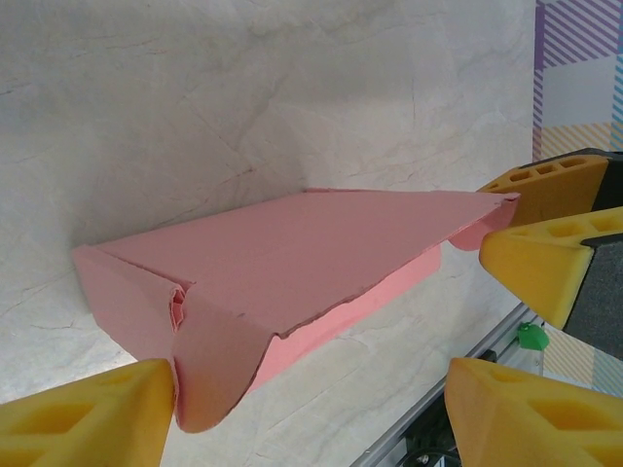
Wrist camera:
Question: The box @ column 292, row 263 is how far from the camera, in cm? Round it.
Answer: The distance from the camera to the box @ column 292, row 263 is 13 centimetres.

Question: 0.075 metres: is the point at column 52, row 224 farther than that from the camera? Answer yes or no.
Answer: yes

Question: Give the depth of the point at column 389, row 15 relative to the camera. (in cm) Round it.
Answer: The camera is separated from the point at column 389, row 15 by 31 centimetres.

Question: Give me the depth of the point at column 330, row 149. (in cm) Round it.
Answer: The point at column 330, row 149 lies at roughly 29 centimetres from the camera.

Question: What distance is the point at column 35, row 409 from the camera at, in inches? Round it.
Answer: The distance from the camera to the point at column 35, row 409 is 3 inches.

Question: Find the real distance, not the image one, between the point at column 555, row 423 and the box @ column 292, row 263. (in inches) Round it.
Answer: The actual distance between the point at column 555, row 423 and the box @ column 292, row 263 is close to 3 inches.

